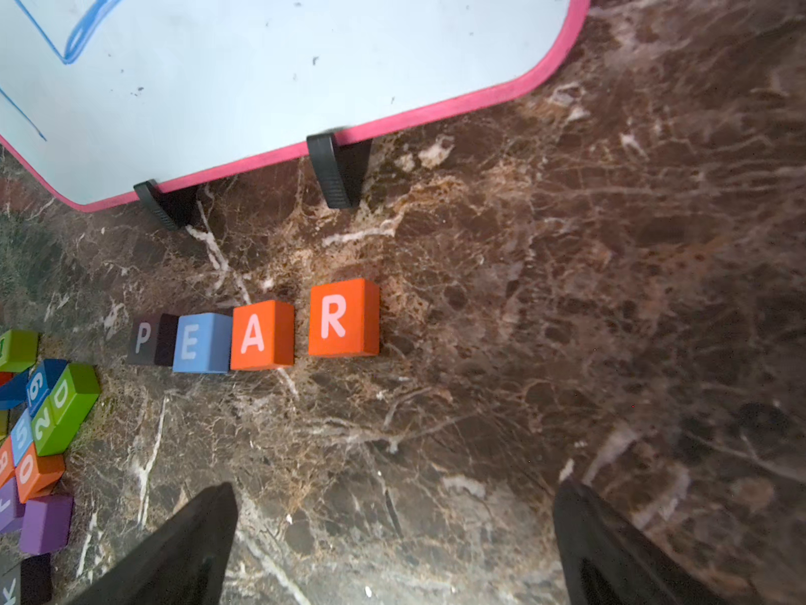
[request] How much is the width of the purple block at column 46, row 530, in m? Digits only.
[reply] 0.031
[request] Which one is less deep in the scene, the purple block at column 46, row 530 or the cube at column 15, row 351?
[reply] purple block
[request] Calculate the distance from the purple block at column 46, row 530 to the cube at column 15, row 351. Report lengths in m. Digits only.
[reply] 0.160
